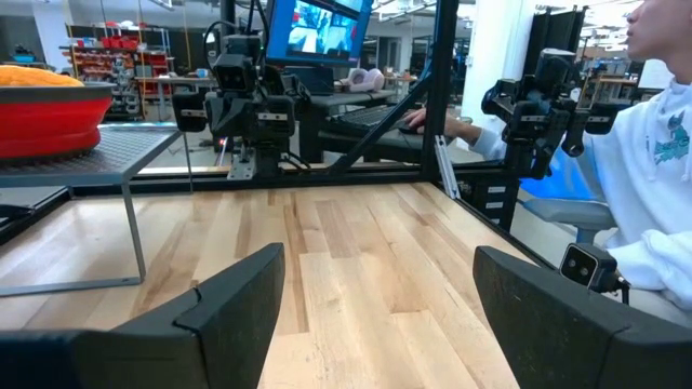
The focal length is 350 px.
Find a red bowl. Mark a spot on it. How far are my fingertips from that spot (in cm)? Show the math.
Where the fingertips would meet: at (381, 259), depth ≈ 11.0 cm
Red bowl: at (51, 115), depth ≈ 35.6 cm
Forward = object depth - fingertip depth = 35.6 - 11.0 = 24.6 cm
Right of the fingertips ≈ -31.7 cm
Down from the fingertips ≈ -10.4 cm
Distance = √(forward² + right² + down²) = √(24.6² + (-31.7)² + (-10.4)²) = 41.5 cm
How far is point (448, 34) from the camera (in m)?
0.65
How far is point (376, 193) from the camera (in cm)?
52.1
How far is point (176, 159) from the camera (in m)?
0.61
